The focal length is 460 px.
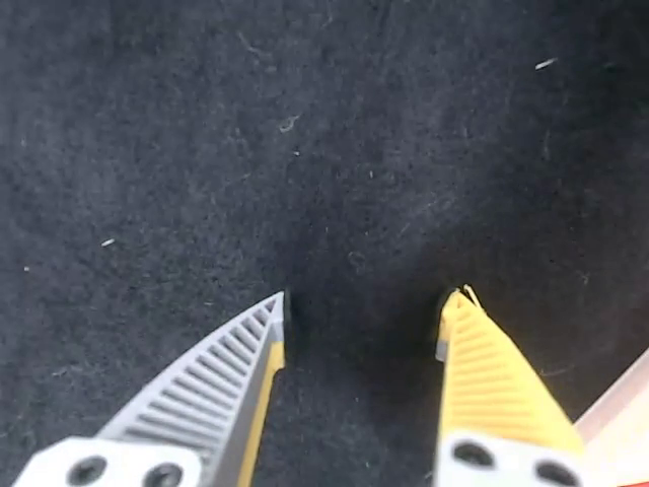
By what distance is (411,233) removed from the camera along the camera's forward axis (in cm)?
13.3

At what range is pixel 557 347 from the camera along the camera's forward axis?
14.2cm

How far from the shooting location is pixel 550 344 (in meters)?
0.142

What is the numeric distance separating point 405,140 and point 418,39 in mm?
25

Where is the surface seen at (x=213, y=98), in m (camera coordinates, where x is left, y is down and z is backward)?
(0.029, -0.038, -0.120)

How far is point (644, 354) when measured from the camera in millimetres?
141

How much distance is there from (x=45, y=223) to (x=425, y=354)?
0.121 m

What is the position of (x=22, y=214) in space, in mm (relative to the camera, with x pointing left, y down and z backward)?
(88, -9, -134)

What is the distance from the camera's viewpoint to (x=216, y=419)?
0.086 meters

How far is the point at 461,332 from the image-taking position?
11.1cm

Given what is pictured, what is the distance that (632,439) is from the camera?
14.7cm

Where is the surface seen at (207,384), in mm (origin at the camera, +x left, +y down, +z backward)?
(24, 28, -94)

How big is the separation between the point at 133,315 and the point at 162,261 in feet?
0.070

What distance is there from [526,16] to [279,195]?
0.078 meters

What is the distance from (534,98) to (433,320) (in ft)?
0.223

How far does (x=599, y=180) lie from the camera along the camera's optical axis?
4.97 inches

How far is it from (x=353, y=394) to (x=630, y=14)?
5.15 inches

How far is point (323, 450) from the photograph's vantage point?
0.157 meters
